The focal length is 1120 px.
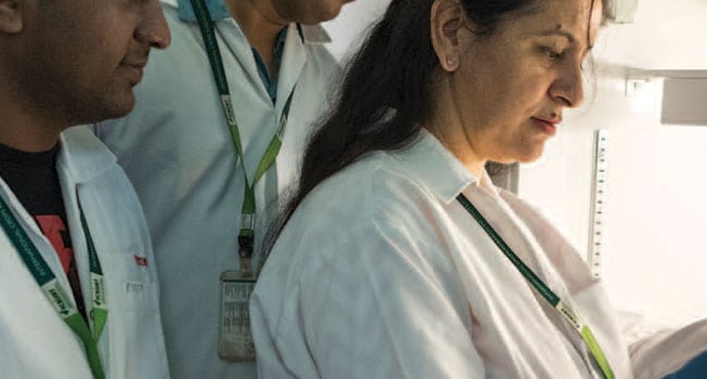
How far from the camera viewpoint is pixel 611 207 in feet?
6.47

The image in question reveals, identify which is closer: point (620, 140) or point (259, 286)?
point (259, 286)

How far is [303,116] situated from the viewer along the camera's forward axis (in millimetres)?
1770

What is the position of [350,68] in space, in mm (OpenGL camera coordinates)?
(-3, 164, -1534)

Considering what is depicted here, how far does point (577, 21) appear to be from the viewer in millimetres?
1357

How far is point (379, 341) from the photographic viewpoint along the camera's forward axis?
3.75 feet

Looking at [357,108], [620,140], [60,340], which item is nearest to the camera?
[60,340]

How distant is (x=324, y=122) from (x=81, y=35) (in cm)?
39

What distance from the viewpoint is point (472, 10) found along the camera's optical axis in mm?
1352

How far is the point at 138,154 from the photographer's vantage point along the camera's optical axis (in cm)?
166

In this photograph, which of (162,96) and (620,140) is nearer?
(162,96)

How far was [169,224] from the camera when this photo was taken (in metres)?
1.65

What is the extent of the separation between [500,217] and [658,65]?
720 millimetres

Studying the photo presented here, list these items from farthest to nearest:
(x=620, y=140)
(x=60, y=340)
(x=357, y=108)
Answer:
(x=620, y=140)
(x=357, y=108)
(x=60, y=340)

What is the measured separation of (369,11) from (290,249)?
37.2 inches

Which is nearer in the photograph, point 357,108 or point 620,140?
point 357,108

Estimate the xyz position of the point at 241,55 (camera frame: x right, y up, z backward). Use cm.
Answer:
(-17, 20, -172)

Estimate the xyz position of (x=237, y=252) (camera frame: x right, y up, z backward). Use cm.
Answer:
(-17, -9, -165)

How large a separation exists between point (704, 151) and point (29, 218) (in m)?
1.35

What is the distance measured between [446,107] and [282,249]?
29 centimetres

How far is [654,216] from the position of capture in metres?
2.05

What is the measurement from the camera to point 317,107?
1.81m

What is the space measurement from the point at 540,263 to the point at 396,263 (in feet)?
0.97
